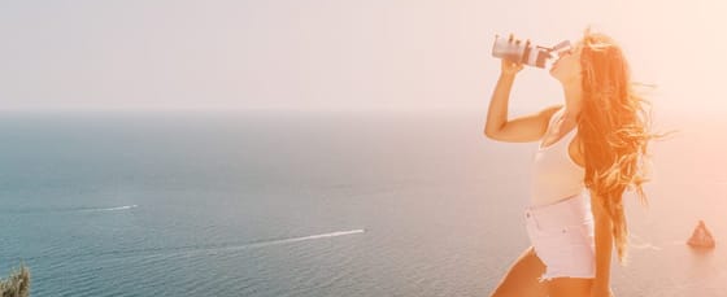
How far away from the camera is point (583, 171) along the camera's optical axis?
3.14m

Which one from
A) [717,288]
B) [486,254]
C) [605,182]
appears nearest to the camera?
[605,182]

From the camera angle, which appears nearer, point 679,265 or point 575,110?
point 575,110

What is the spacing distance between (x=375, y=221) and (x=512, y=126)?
73.6 m

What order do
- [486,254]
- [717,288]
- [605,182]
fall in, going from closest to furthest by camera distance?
[605,182] → [717,288] → [486,254]

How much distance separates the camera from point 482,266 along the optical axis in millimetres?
56672

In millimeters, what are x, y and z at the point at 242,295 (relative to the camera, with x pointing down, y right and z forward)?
(11344, -9317, 48641)

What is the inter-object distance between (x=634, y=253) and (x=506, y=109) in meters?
63.5

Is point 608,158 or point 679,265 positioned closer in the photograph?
point 608,158

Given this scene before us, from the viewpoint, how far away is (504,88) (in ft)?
11.1

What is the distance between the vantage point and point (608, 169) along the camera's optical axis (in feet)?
9.86

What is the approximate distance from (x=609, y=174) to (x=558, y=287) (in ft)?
2.13

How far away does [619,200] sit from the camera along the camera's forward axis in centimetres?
309

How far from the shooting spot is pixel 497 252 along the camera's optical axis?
61721 millimetres

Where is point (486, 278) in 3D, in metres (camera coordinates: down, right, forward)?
(11.13, 10.57, 53.20)

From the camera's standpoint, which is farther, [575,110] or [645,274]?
[645,274]

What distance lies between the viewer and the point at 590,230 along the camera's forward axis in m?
3.18

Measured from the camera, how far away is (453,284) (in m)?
51.2

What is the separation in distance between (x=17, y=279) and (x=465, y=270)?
42362mm

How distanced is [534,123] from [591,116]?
0.50 metres

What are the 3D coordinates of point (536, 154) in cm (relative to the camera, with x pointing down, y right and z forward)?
(4, 95, 339)

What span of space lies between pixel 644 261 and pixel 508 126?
62905 mm

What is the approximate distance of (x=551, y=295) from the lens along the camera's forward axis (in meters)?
3.22
